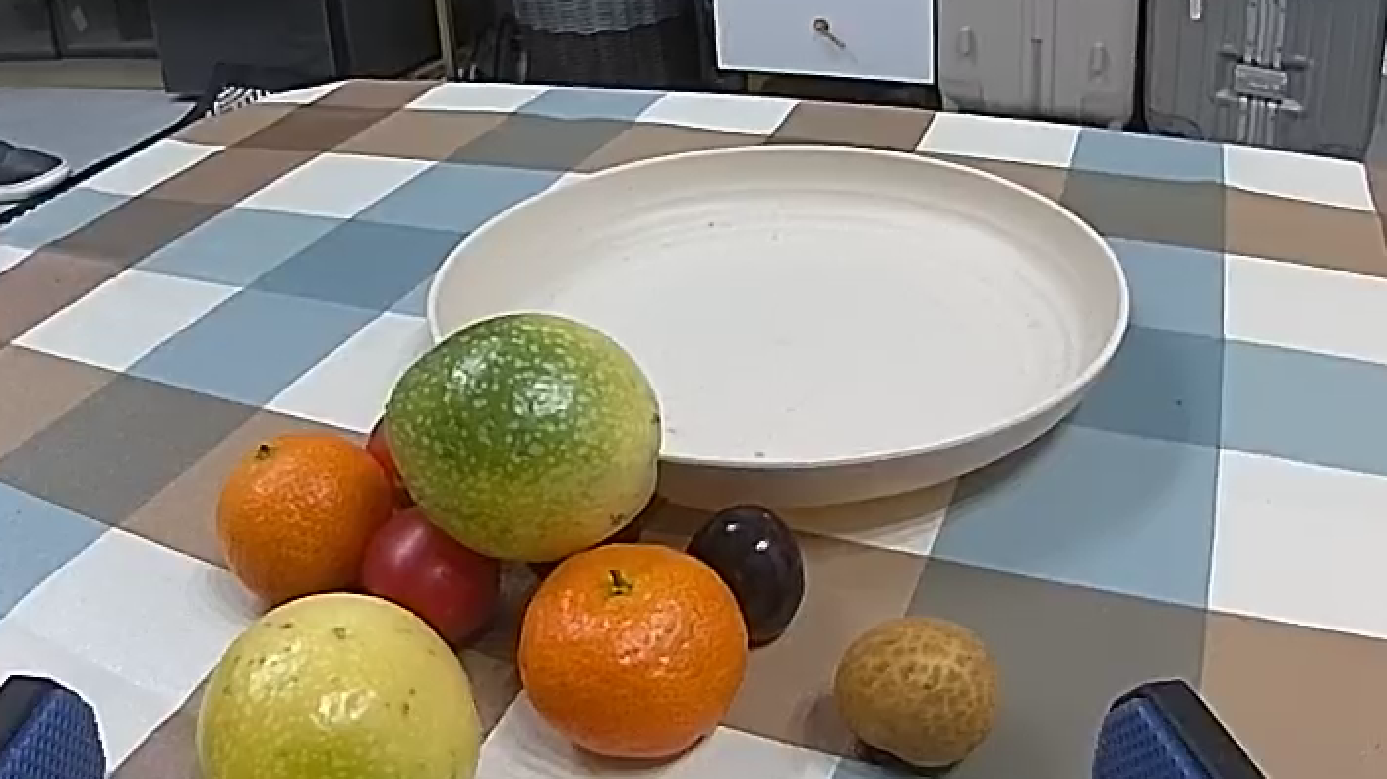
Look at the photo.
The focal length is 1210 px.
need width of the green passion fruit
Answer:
5.6 centimeters
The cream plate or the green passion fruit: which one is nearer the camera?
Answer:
The green passion fruit
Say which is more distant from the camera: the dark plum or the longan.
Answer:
The dark plum
